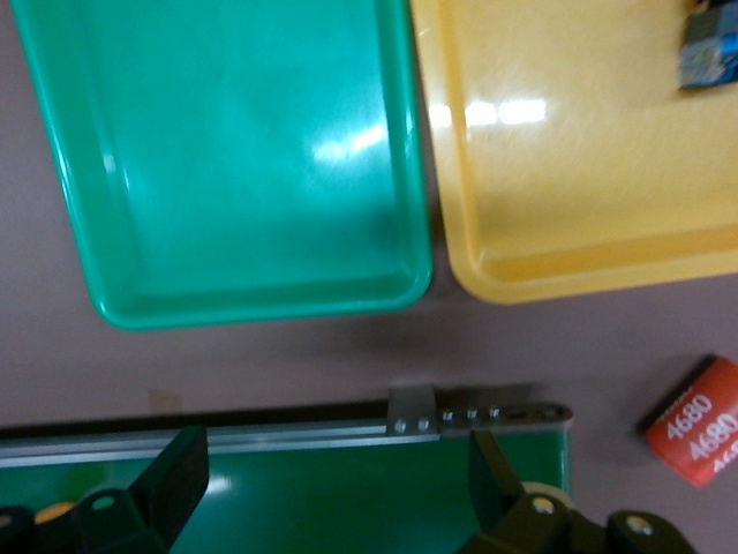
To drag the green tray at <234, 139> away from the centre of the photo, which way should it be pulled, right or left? Left.
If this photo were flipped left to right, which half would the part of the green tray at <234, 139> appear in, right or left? Right.
